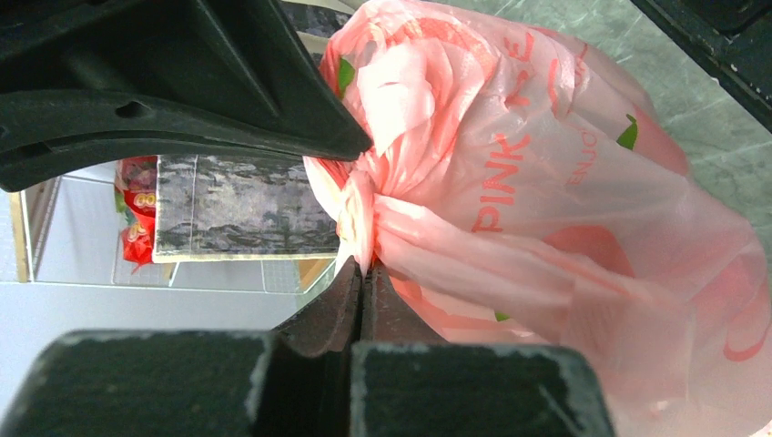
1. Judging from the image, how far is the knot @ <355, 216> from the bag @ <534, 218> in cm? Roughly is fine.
8 cm
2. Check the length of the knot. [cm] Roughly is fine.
3 cm
